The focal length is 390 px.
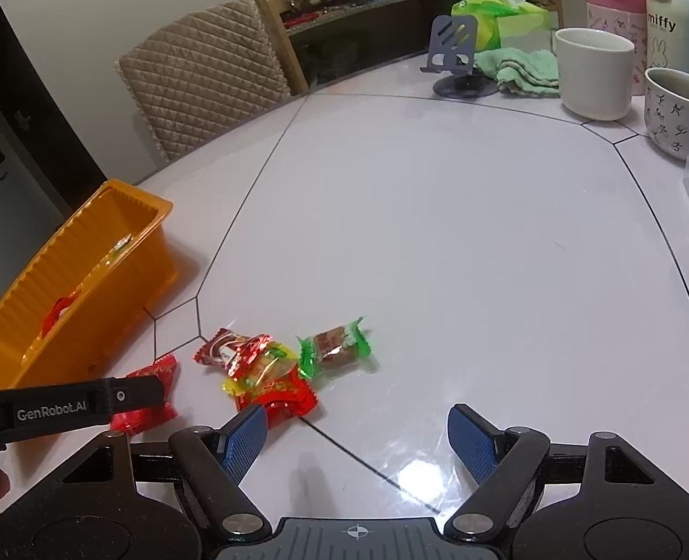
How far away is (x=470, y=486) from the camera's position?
0.527ft

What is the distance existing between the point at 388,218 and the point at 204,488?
262 millimetres

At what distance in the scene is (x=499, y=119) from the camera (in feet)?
1.190

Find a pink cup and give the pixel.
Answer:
[613, 6]

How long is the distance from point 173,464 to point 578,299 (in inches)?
8.82

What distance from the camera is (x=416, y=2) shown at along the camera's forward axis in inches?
45.36

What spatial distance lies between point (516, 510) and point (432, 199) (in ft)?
0.889

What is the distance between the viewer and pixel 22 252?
2.036 m

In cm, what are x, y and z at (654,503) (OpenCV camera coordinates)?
(5.7, 3.9, 4.6)

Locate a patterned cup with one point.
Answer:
(684, 111)

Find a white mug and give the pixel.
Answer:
(594, 72)

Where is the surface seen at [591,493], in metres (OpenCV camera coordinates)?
(0.046, 0.039, 0.054)

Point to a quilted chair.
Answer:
(201,85)

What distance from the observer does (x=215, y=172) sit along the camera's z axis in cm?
47.1

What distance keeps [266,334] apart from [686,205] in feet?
1.104

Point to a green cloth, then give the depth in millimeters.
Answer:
(521, 69), 369 millimeters

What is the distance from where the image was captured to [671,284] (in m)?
0.188

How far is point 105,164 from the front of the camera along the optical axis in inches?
48.92

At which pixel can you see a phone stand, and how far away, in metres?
[455, 53], 0.385 metres

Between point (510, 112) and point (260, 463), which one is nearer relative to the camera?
point (260, 463)

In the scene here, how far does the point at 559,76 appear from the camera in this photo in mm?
328

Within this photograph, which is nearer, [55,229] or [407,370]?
[407,370]

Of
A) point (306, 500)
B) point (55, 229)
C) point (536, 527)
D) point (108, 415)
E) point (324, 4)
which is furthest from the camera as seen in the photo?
point (55, 229)
